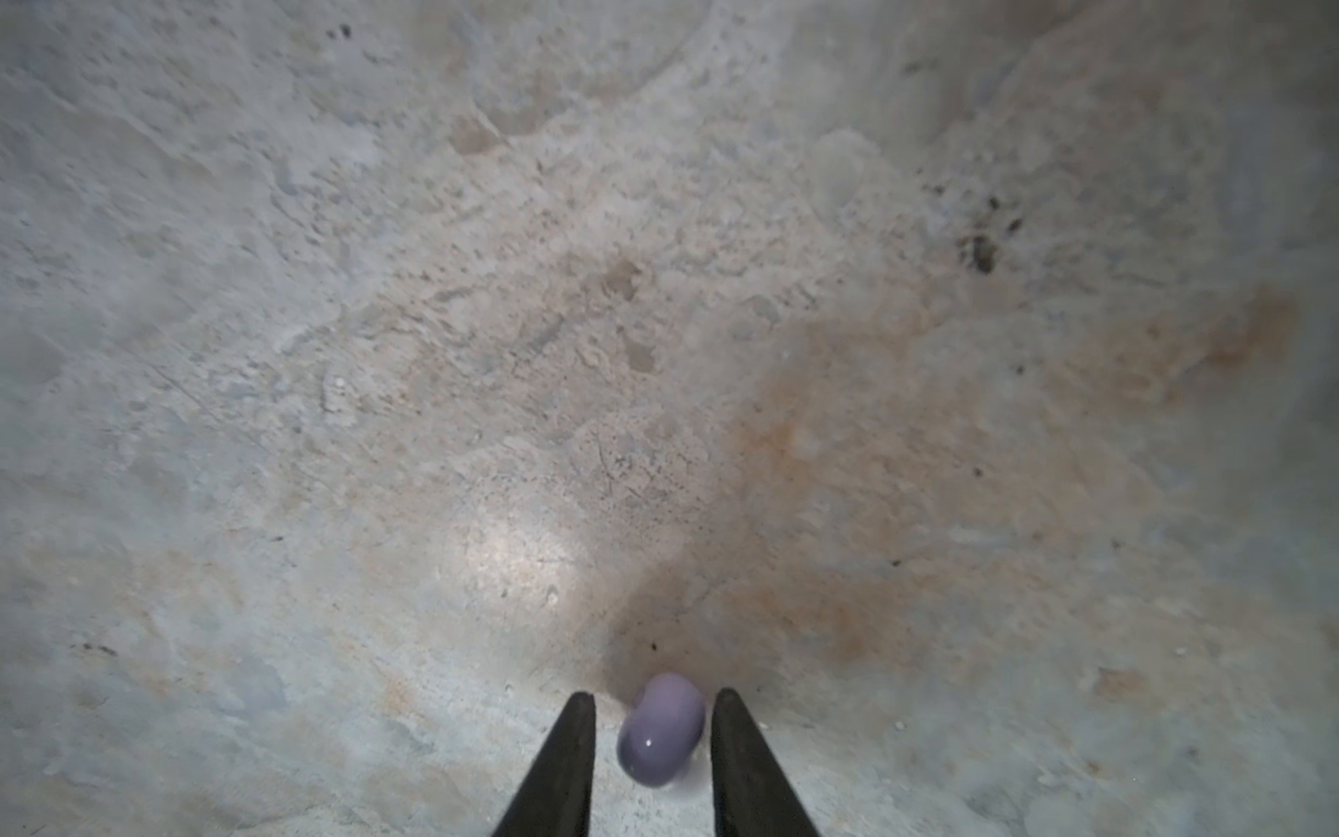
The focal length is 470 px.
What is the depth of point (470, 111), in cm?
8.2
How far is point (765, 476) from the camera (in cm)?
9.1
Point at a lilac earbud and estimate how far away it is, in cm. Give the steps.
Location: (662, 727)
Opposite edges: (631, 712), (693, 749)
Size in the image = √((693 - 631)² + (749 - 712)²) = 72 px
Physical size ≈ 1.4 cm
Distance from the camera = focal length × physical size / size in the image = 470 × 1.4 / 72 = 9.1 cm
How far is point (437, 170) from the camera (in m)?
0.085
